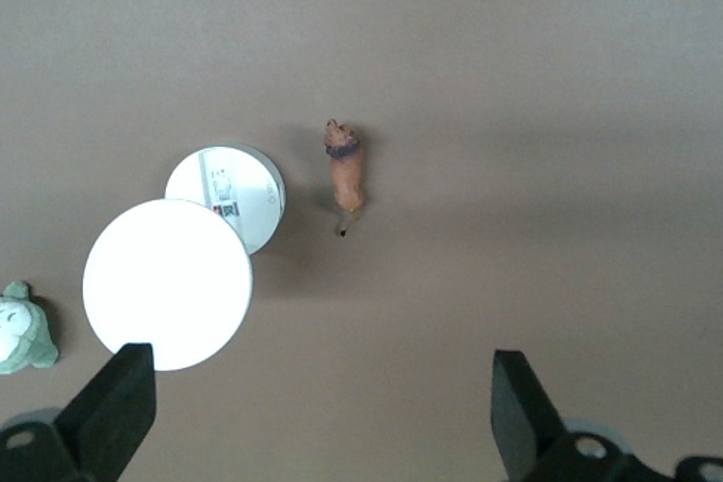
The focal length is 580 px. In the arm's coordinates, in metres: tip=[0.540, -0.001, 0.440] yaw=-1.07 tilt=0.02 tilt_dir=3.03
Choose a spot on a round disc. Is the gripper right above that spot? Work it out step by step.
Round disc: pixel (166, 281)
Where the gripper would land: (354, 186)
Gap right in the image ≈ -0.129 m
Gap up in the image ≈ -0.041 m
Image right, in the arm's axes = (cos(yaw), sin(yaw)) = (cos(-1.07), sin(-1.07)) = (0.480, -0.877)
Image up, in the arm's axes = (-sin(yaw), cos(yaw)) = (0.877, 0.480)
Move = gap right × image right + gap up × image up = -0.129 × (0.480, -0.877) + (-0.041) × (0.877, 0.480) = (-0.098, 0.093) m
Target = tip + move = (0.540, -0.001) + (-0.098, 0.093) = (0.442, 0.092) m
Length of the move = √((-0.098)² + 0.093²) = 0.135 m
Lined up (within 0.02 m)? 0.135 ≥ 0.02, so no
